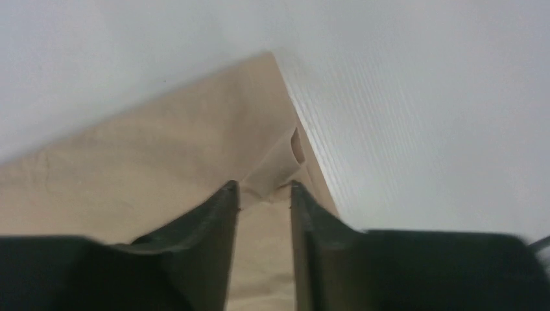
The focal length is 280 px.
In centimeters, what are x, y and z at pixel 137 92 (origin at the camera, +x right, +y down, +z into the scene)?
(-10.3, -4.8, 21.3)

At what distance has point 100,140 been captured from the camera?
21.7 cm

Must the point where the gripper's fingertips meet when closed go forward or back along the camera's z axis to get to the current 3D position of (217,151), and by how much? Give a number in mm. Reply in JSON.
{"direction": "forward", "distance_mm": 76}

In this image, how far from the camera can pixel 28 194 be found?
220 millimetres

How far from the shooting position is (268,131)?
22.5 centimetres

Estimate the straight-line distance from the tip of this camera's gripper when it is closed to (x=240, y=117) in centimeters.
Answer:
8.8

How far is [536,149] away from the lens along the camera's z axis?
9.63 inches

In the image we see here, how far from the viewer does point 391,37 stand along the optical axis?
21.9cm

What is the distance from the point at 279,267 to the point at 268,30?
0.650 ft

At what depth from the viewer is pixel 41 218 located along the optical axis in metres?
0.224

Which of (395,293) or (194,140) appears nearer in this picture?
(395,293)

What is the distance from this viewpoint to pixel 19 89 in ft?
0.679

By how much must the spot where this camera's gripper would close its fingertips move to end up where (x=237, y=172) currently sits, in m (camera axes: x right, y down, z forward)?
(-0.022, -0.003, 0.080)

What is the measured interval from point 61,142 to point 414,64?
0.288 m

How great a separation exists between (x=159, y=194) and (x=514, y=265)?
23.0 centimetres

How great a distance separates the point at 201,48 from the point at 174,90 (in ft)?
0.125

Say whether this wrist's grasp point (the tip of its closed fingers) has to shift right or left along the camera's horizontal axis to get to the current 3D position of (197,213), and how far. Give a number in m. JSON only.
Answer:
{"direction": "left", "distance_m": 0.020}

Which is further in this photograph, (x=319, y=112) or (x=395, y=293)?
(x=319, y=112)

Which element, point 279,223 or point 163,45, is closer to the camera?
point 163,45

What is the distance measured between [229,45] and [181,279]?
0.599 feet

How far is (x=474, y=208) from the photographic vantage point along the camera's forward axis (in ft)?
0.819

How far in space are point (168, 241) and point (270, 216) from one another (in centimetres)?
17.2

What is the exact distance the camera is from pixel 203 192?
23.0 centimetres

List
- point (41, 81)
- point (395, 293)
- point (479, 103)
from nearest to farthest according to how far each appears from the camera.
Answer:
point (395, 293), point (41, 81), point (479, 103)

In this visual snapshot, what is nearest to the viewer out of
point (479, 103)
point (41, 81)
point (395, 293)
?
point (395, 293)

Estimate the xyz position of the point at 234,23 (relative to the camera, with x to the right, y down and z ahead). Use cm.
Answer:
(-2.9, -9.9, 21.0)

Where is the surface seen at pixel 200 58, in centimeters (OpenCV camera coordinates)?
(-5.5, -7.3, 21.2)
